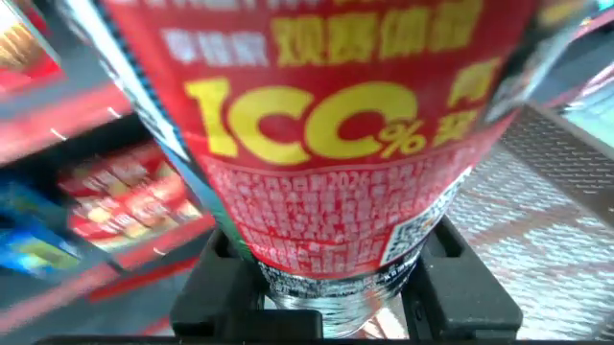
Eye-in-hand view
Prompt: What's the distance between the point at (x=198, y=225) and the point at (x=77, y=74)? (Unit: mm) Return JSON.
Response: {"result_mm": 418}

Prompt: Depth of the point at (x=77, y=74) from the viewer? (Unit: mm) Return JSON.
Response: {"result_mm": 419}

Prompt: Tell me the distance from the viewpoint to the point at (x=198, y=225). (Unit: mm) Return JSON.
Response: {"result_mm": 745}

Prompt: I want to know how far the point at (x=73, y=213) is from the camera. (Unit: mm) Return JSON.
Response: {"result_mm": 645}

